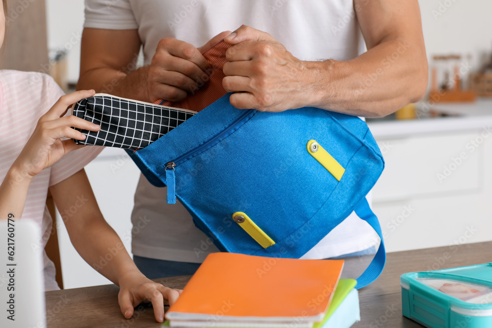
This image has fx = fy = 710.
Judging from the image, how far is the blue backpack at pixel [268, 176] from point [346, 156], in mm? 129 mm
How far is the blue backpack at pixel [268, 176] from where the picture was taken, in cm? 99.3 cm
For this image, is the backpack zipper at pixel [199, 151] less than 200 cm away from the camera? Yes
